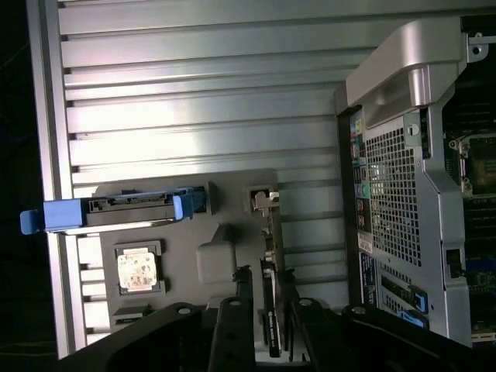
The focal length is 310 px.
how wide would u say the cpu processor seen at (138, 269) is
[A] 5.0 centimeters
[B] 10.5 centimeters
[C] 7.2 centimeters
[A]
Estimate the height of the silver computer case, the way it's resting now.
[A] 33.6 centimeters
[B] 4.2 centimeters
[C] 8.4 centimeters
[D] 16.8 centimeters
[D]
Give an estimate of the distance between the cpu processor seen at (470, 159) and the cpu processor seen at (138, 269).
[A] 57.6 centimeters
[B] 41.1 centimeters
[B]
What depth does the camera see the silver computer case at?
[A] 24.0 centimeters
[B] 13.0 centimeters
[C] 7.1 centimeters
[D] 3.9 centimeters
[A]
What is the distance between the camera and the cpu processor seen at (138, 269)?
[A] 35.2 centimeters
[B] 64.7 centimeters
[A]
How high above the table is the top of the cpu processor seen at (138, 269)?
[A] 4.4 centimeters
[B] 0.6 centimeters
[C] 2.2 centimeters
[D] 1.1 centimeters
[C]
